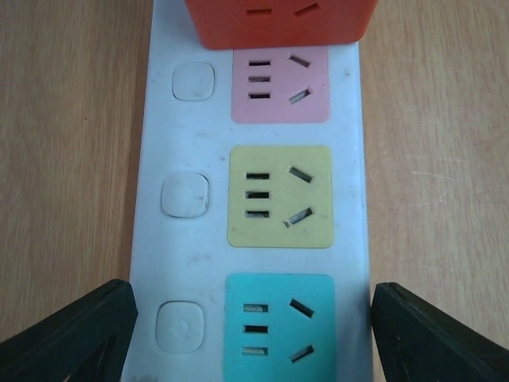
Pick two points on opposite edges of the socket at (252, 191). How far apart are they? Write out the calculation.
Physical size: about 7.6 cm
Edges: (137, 191), (365, 191)
Size in pixels = 365 - 137 = 228 px
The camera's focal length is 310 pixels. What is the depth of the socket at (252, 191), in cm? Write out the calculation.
Distance from the camera = focal length * physical size / size in pixels = 310 * 7.6 / 228 = 10.3 cm
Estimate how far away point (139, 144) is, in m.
0.141
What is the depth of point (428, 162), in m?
0.132
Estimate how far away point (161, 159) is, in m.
0.107
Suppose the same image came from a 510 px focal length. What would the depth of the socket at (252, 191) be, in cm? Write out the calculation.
Distance from the camera = focal length * physical size / size in pixels = 510 * 7.6 / 228 = 17.0 cm
